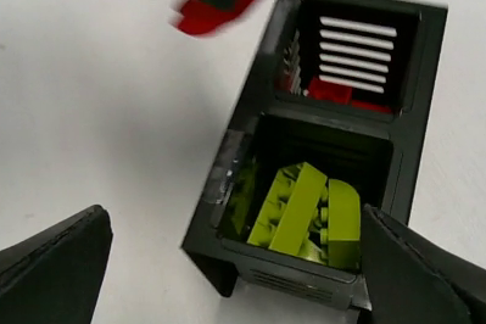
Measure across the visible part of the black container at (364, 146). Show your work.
Actual span: about 10.5 cm
Opposite edges: (232, 119), (416, 178)
Apparent span = sqrt((416 - 232)^2 + (178 - 119)^2) = 193 px
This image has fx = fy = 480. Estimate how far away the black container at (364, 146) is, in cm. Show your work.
Depth = focal length * actual span / apparent span = 480 * 10.5 / 193 = 26.1 cm
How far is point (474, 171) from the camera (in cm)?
38.1
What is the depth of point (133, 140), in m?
0.425
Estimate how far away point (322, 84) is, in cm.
37.7
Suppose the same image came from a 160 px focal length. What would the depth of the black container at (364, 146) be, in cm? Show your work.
Depth = focal length * actual span / apparent span = 160 * 10.5 / 193 = 8.7 cm
